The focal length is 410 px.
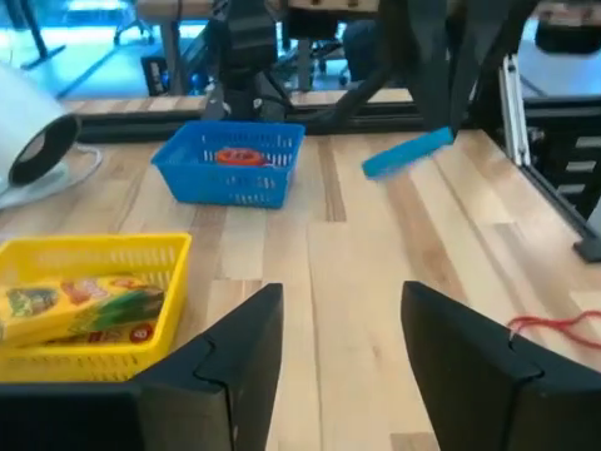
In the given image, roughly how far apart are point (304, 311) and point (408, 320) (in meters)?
0.244

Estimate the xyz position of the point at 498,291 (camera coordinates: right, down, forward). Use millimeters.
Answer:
(173, 57, 347)

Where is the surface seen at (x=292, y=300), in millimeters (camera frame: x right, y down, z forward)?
(-7, 64, 349)

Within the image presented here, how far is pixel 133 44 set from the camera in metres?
4.068

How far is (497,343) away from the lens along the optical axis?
0.226 ft

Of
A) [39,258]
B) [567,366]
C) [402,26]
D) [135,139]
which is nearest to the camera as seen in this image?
[567,366]

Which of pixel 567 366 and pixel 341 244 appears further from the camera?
pixel 341 244

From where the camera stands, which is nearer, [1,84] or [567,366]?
[567,366]

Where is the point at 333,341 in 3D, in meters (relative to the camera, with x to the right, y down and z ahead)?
(0.026, 0.090, 0.313)

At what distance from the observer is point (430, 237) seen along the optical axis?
16.11 inches

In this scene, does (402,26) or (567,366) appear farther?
(402,26)

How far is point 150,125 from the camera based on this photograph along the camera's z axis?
2.043ft

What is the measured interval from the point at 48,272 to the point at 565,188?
732 mm

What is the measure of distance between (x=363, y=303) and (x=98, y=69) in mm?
4072

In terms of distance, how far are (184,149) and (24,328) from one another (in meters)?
0.303

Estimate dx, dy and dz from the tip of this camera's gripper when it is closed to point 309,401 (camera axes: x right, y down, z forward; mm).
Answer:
(-6, 100, 165)

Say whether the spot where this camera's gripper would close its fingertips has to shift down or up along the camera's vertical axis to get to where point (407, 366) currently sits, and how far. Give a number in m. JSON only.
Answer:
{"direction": "down", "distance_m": 0.083}

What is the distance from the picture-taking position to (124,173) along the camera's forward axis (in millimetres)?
535

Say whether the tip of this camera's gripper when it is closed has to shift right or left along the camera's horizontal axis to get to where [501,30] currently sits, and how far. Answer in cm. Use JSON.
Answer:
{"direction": "right", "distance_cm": 8.8}

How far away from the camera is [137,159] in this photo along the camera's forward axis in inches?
22.16

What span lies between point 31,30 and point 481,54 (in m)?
4.883

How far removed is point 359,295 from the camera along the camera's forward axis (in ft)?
1.147

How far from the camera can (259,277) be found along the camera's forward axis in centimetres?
37.1

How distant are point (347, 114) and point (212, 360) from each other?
0.569 meters

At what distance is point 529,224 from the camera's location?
1.378 ft

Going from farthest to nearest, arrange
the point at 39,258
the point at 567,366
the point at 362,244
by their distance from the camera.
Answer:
the point at 362,244 > the point at 39,258 > the point at 567,366

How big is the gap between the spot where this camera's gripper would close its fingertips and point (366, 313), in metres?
0.233
